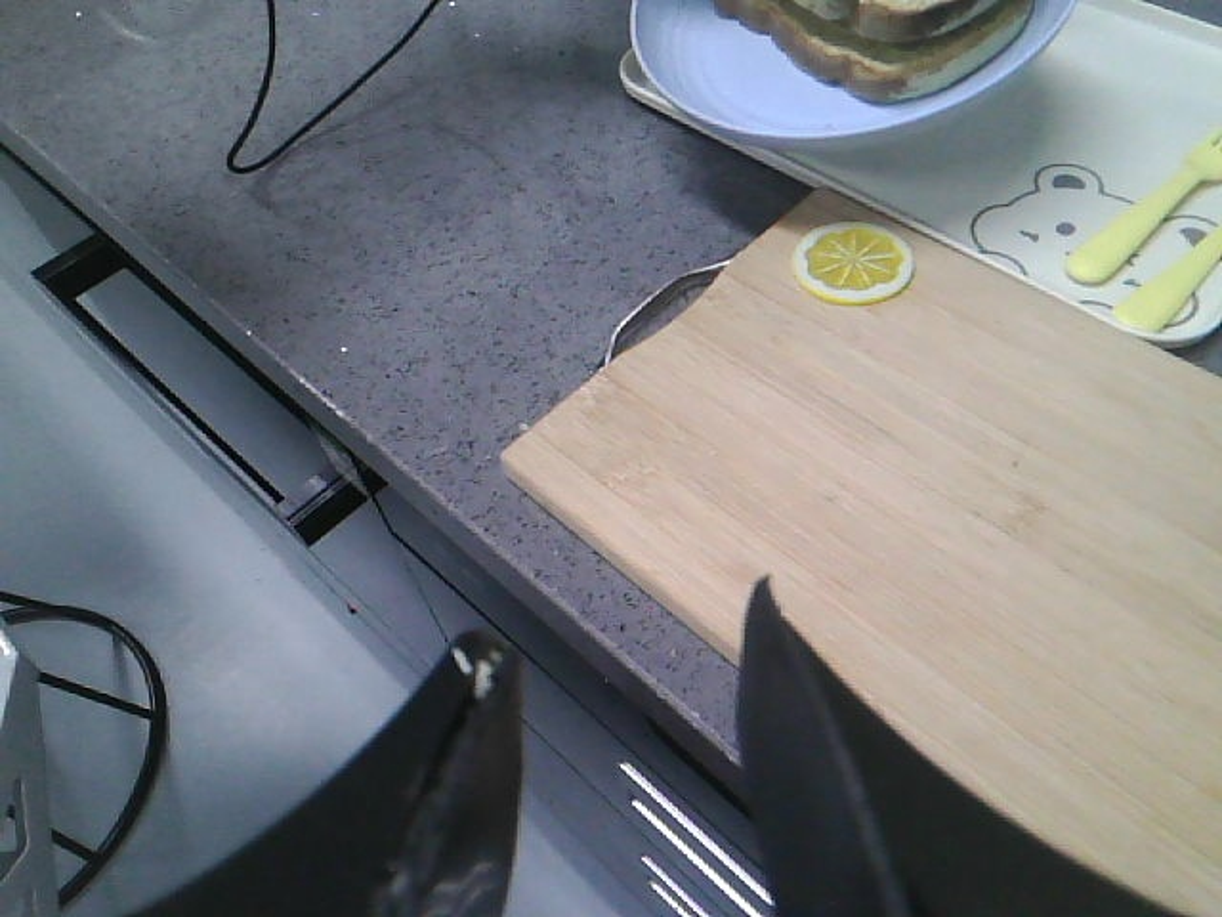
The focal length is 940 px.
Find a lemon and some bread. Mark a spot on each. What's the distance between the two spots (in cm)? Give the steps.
Lemon: pixel (850, 262), depth ≈ 46.7 cm
Bread: pixel (881, 71), depth ≈ 47.9 cm
Gap across the image ≈ 10.0 cm
Depth gap = 47.9 - 46.7 = 1.2 cm
Total distance = √(gap across the image² + depth gap²) = √(10.0² + 1.2²) = 10.1 cm
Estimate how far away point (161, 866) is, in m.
1.125
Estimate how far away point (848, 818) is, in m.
0.072
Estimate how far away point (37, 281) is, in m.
0.887
